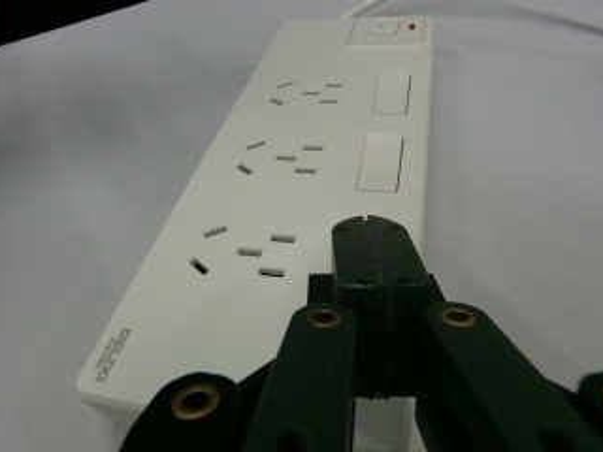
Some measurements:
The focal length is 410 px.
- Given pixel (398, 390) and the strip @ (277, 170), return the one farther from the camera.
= strip @ (277, 170)
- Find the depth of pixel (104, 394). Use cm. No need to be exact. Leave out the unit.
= 10
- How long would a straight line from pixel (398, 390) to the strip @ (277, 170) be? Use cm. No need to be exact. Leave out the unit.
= 9
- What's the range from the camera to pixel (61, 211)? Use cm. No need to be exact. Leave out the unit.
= 19
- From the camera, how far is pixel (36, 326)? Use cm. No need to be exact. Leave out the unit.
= 15
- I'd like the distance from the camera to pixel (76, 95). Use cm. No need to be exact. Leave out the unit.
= 27
